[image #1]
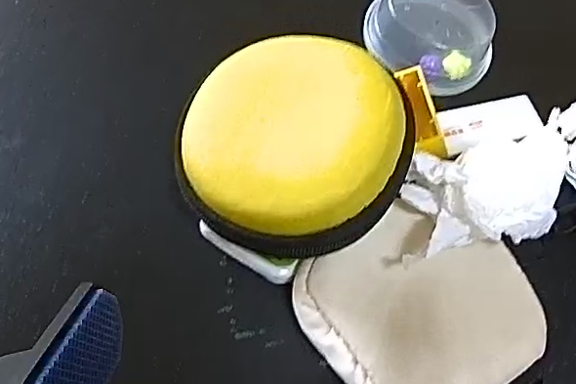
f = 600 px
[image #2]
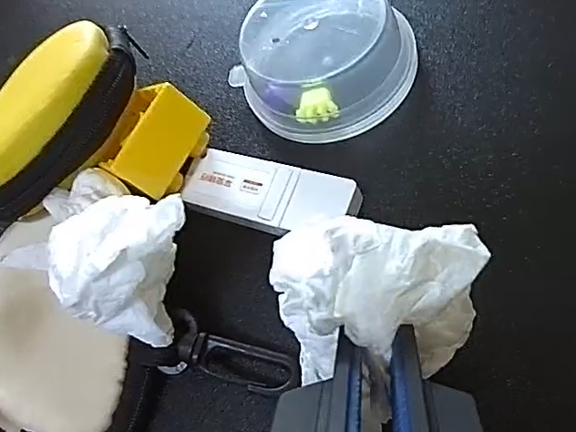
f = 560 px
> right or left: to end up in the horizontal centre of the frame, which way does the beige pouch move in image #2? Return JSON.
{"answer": "right"}
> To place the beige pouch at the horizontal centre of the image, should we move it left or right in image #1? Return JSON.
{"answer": "left"}
